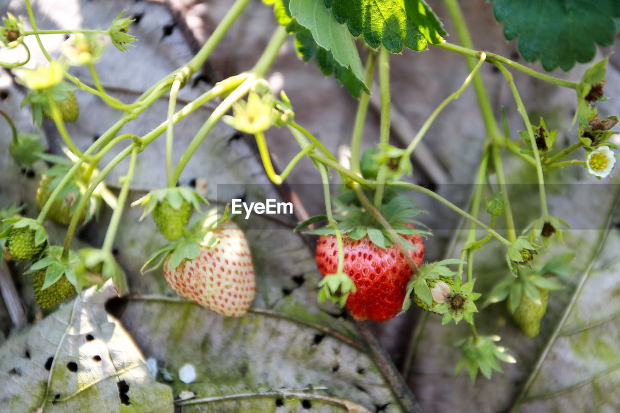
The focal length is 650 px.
In this image, the depth of the green unripe strawberry at [59, 203] is roughly 202 millimeters.
To fit around the red strawberry at [371, 274], the fingers should spread 28 millimeters.
The estimated width of the green unripe strawberry at [59, 203] is 12 millimeters.
The green sepal at [170, 198] has a depth from the camera of 173 millimeters.
Physically, the strawberry calyx at [369, 224] is about 36 millimeters in length.
